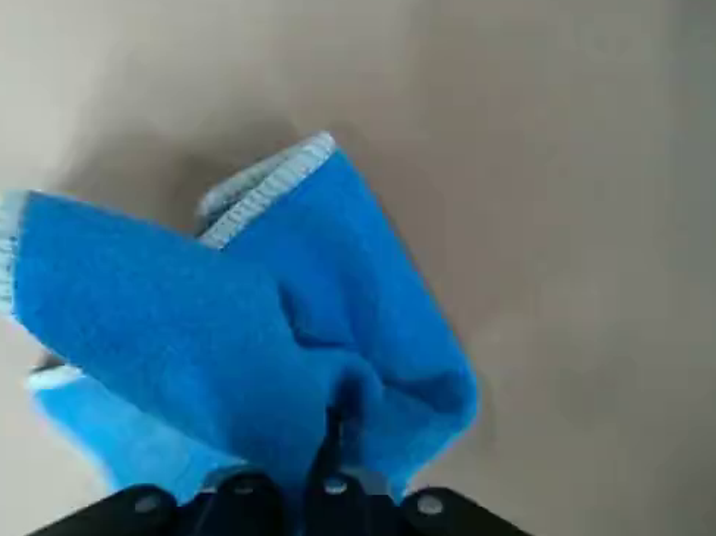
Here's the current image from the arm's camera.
How far is the spot at pixel [475, 218] from where the picture was taken? Answer: ~16.1 centimetres
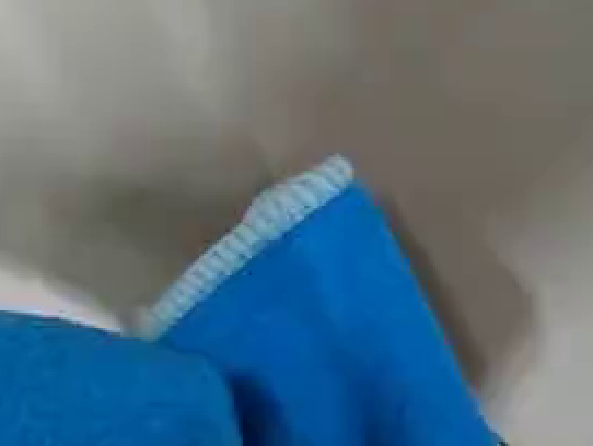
How far is the spot at pixel [268, 239] from where the picture was taken? Answer: ~15.9 centimetres
